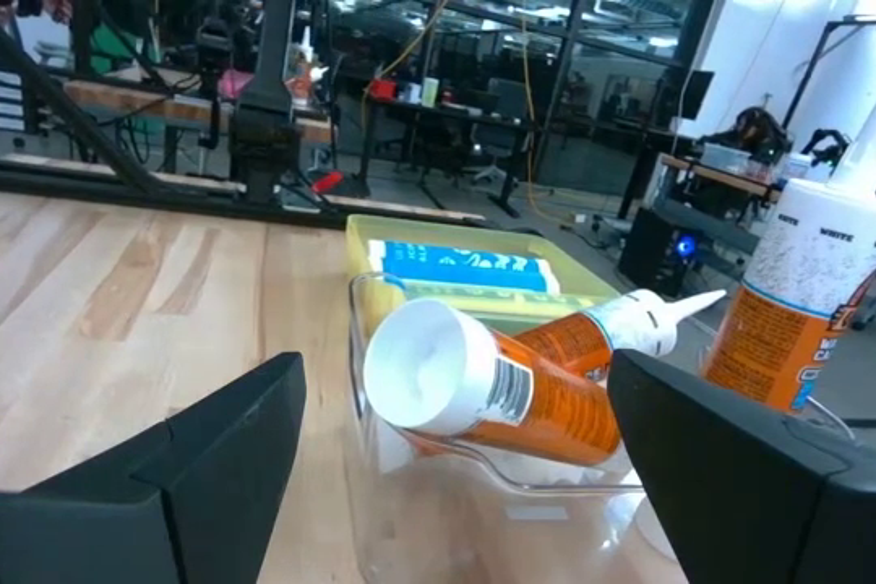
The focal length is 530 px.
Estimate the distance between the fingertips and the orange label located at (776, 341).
I'd put it at 21.2 centimeters.

